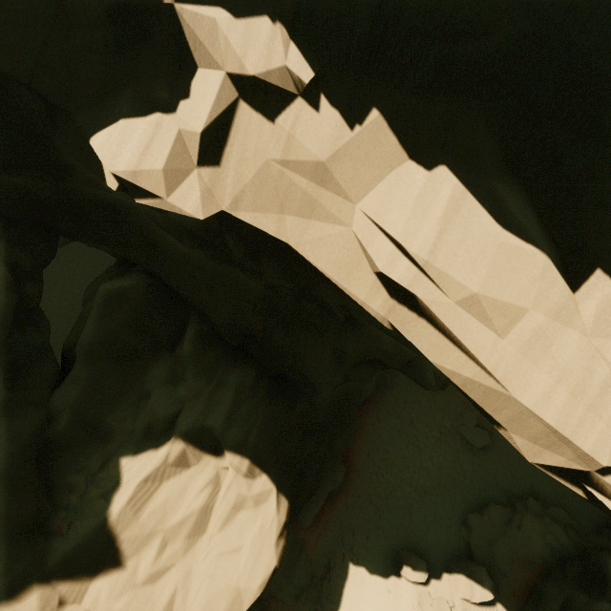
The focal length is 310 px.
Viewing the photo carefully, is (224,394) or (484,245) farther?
(224,394)

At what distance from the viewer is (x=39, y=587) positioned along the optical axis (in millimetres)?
7945

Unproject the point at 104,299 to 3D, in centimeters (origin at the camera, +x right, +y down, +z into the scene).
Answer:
(-622, -19, 946)

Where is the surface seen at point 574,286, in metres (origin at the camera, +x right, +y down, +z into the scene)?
(3.92, -0.27, 4.46)

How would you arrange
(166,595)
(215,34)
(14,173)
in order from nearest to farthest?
(215,34) < (14,173) < (166,595)

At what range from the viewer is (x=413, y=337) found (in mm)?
5074

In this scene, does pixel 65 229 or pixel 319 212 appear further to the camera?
pixel 65 229

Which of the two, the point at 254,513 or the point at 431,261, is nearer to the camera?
the point at 431,261

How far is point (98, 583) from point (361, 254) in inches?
456

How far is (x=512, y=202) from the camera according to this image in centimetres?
445

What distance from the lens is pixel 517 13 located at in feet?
10.1

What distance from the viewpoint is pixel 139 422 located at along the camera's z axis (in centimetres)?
960

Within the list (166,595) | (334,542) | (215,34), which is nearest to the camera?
(215,34)

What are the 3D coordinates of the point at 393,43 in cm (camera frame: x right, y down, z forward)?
(116, -344, 402)

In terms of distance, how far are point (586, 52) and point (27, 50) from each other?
7.67m

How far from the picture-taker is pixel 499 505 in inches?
650

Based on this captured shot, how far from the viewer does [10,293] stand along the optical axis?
26.9 feet

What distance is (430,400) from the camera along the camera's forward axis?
19609 mm

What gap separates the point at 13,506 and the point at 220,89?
36.4 ft

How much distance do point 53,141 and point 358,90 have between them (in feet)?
19.8

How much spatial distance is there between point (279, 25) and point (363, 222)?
9.81 feet

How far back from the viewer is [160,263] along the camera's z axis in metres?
9.64

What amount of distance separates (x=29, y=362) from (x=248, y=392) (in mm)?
6579
